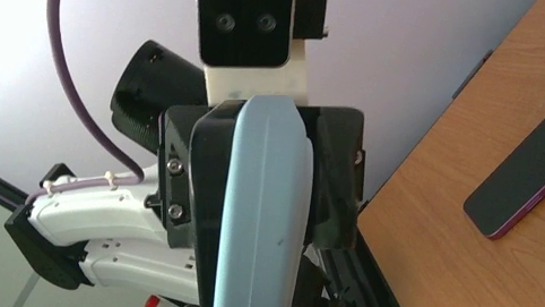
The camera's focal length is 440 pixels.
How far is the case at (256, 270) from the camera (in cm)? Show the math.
Physical span ≈ 1.4 cm
Endpoints: (217, 265), (295, 276)
Span in the image = √((295 - 217)² + (276 - 265)²) = 79 px
Depth = focal length × physical span / span in the image = 440 × 1.4 / 79 = 7.8 cm
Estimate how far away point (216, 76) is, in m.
0.205
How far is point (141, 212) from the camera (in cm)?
37.5
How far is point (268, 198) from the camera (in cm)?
7.4
